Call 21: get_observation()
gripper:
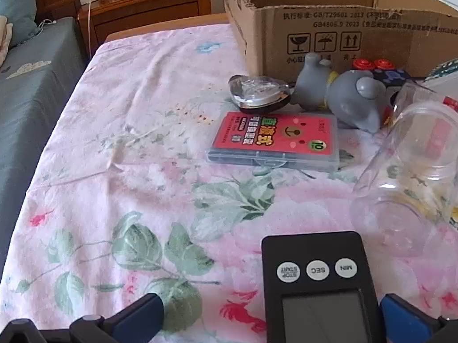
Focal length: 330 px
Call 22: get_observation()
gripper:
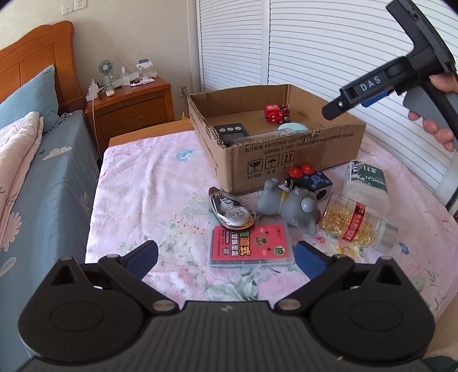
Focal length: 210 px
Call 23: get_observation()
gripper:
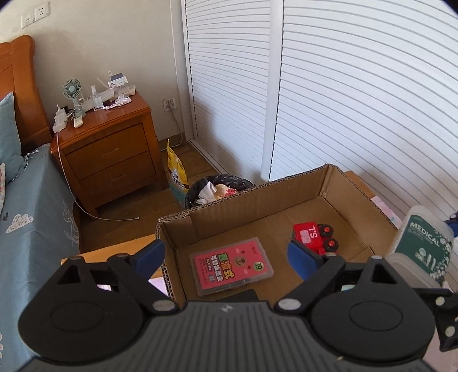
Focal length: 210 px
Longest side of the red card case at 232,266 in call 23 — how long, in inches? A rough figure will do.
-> 3 inches
